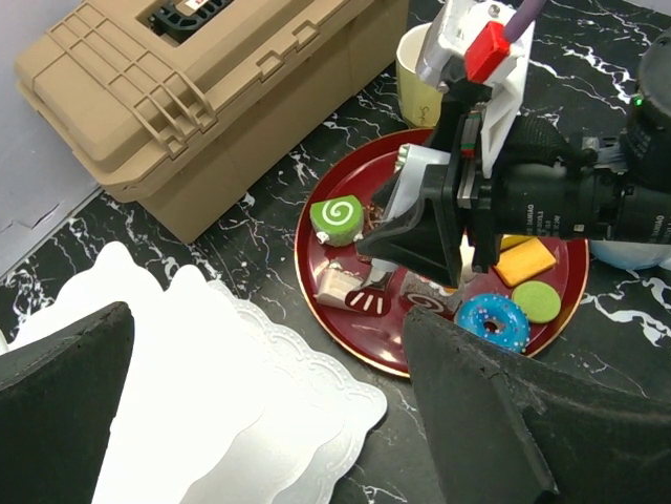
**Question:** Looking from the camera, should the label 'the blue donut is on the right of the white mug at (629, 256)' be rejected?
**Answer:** yes

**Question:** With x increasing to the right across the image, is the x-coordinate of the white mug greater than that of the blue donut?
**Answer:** yes

